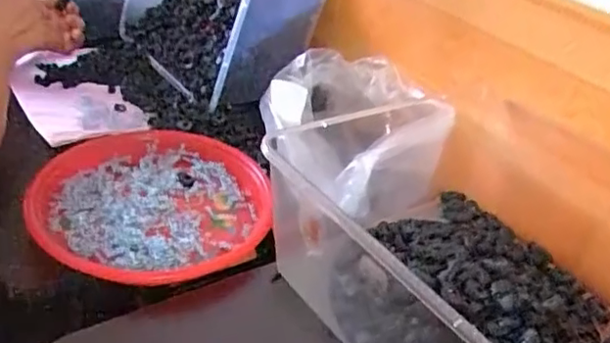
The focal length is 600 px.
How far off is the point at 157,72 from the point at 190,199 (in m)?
0.30

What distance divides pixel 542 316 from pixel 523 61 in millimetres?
272

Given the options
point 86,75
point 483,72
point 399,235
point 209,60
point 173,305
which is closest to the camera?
point 173,305

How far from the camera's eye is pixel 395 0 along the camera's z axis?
0.82m

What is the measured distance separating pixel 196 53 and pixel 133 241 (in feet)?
1.19

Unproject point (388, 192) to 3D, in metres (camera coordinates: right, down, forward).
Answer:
(0.090, 0.023, 0.654)

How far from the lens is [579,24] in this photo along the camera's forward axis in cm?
56.6

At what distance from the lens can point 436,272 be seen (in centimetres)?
52.2

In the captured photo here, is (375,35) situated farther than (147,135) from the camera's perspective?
Yes

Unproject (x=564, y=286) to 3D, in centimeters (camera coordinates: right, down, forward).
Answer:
(24.7, 11.0, 58.0)

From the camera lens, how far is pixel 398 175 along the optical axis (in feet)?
2.09

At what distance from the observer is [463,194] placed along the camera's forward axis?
2.278 feet

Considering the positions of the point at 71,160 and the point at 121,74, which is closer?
the point at 71,160

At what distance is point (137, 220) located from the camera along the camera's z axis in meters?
0.59

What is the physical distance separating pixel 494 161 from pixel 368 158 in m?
0.15

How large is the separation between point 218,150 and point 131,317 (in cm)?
24.7

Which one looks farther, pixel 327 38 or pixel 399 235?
pixel 327 38

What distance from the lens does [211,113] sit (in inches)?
30.58

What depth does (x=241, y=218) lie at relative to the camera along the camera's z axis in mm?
633

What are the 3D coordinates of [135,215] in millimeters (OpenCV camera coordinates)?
(-170, 44, 600)

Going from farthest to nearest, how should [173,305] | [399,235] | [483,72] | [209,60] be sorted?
[209,60]
[483,72]
[399,235]
[173,305]

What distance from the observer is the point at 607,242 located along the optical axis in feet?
1.91

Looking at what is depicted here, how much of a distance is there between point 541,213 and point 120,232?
0.43m
